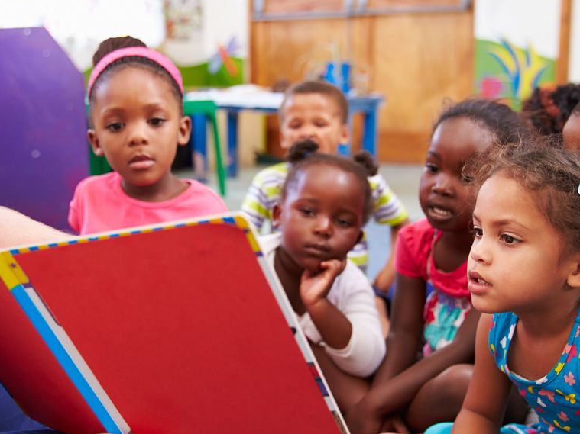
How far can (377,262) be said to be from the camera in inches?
110

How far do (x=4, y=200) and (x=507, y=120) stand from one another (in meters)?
1.77

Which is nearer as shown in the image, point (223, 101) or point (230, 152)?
point (223, 101)

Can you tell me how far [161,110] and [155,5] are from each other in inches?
155

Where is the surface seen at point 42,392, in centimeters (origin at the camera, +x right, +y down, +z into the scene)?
(-26, 18, 78)

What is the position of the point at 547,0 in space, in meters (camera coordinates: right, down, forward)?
(1.74, -1.47, 5.16)

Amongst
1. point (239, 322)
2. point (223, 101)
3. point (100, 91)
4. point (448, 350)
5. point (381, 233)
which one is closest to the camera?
point (239, 322)

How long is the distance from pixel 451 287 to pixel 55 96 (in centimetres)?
165

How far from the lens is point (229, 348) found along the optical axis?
0.66m

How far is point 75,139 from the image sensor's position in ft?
8.44

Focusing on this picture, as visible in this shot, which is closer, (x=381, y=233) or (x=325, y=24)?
(x=381, y=233)

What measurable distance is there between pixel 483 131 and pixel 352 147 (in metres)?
4.52

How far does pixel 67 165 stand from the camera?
2.57 m

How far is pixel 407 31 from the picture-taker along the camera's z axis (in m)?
5.58

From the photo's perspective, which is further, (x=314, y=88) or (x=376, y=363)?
(x=314, y=88)

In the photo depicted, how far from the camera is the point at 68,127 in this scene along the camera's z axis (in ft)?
8.40

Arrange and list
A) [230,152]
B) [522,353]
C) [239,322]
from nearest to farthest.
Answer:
[239,322] → [522,353] → [230,152]

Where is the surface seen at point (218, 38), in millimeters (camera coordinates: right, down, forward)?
(-575, -1428, 6002)

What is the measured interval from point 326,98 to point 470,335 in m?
1.15

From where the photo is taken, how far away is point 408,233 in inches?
60.9

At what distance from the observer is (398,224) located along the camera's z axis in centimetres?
212

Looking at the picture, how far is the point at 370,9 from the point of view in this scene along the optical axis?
565 centimetres

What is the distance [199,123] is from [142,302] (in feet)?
14.5
